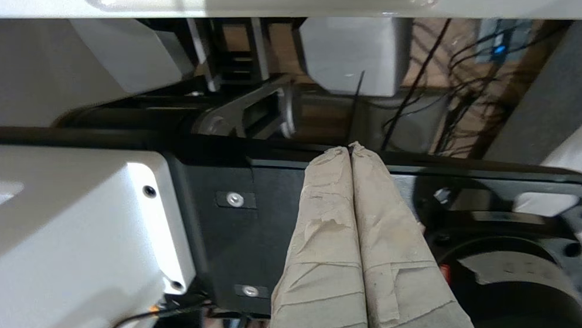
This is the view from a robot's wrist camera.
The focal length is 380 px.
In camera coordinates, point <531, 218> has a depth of 25.9 centimetres.
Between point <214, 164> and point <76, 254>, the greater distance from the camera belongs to point <214, 164>.
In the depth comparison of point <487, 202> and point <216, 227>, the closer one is point <487, 202>.
